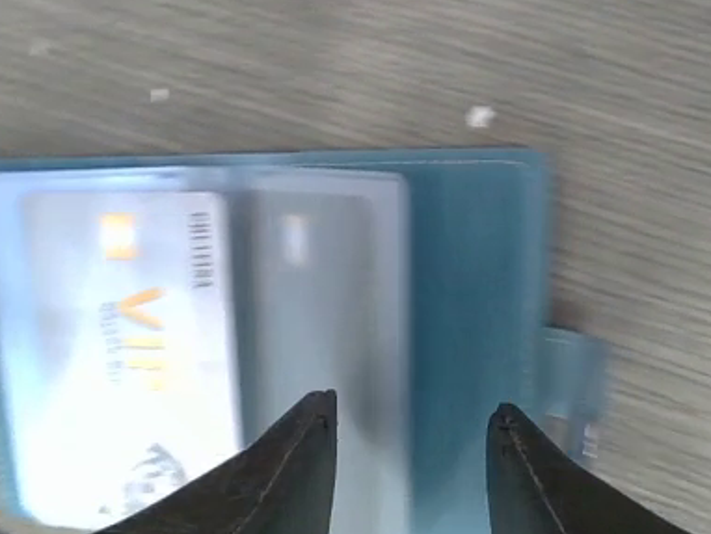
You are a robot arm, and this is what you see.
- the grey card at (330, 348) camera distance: 17.9 centimeters
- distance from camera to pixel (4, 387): 20.4 centimeters
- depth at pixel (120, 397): 19.0 centimeters
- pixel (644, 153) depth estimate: 16.0 centimeters
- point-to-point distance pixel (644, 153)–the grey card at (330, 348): 8.6 centimeters
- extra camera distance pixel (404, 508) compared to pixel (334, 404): 2.5 centimeters
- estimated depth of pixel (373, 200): 17.1 centimeters
